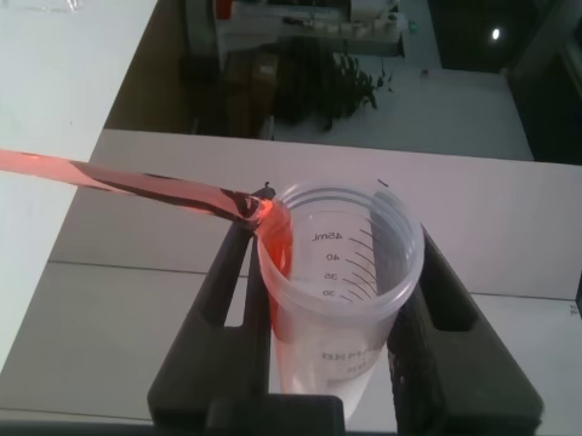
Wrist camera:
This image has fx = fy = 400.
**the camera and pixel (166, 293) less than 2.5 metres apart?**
yes

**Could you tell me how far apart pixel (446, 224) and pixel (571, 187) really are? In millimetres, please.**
approx. 374 millimetres

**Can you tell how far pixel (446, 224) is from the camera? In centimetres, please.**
approx. 114.2 centimetres

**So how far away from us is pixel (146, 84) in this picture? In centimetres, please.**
approx. 240.9 centimetres

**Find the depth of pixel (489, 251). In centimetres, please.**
approx. 116.2 centimetres

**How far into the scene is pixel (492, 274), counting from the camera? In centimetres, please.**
approx. 117.7 centimetres

